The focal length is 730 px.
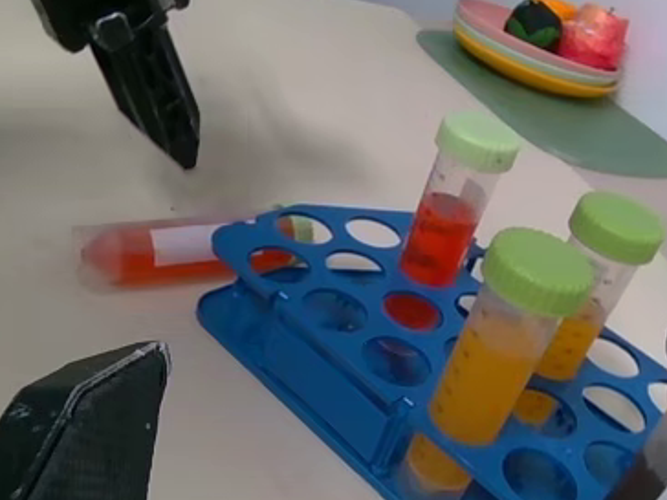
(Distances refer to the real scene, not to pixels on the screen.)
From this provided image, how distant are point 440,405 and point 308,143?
0.305 metres

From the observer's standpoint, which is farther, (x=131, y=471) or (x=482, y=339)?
(x=482, y=339)

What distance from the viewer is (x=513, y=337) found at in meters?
0.225

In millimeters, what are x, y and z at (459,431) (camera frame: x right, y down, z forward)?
(45, 64, 252)

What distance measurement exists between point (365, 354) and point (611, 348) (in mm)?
158

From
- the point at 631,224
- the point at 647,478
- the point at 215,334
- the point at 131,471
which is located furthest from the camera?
the point at 215,334

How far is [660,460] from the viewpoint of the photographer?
7.90 inches

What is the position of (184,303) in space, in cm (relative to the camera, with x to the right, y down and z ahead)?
(-7.1, 2.6, 34.7)

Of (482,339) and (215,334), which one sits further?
(215,334)

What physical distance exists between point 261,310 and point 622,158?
477 millimetres

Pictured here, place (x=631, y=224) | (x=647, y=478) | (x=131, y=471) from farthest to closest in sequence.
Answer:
(x=631, y=224) > (x=647, y=478) > (x=131, y=471)

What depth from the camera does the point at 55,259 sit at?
34.8 centimetres

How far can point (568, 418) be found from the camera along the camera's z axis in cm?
28.5

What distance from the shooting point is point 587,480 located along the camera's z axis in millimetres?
251

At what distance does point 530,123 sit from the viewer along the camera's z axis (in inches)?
27.32

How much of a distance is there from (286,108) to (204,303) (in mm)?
256

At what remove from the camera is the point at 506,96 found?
74.2cm

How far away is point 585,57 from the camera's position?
0.773 m

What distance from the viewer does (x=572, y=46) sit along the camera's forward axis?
77.5 centimetres

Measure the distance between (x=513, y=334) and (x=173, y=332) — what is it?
16.7 centimetres

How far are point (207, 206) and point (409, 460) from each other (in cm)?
20.8

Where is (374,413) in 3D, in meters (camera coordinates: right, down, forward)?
(0.016, 0.062, 0.273)

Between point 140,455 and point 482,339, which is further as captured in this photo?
point 482,339
